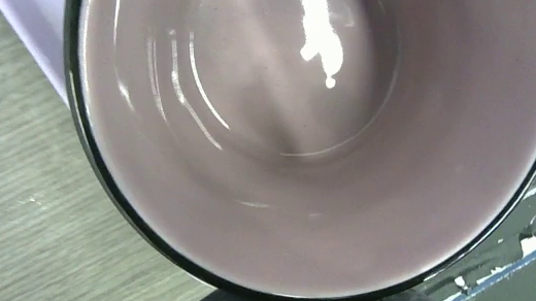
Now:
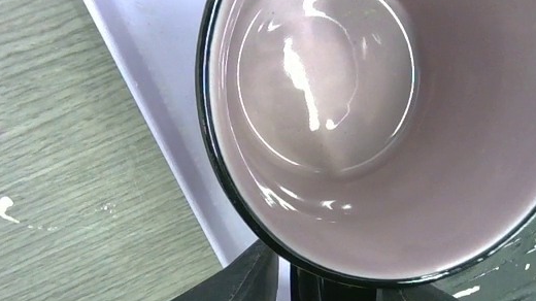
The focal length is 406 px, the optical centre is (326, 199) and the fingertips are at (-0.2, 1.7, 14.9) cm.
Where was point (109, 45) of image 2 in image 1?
[9, 15]
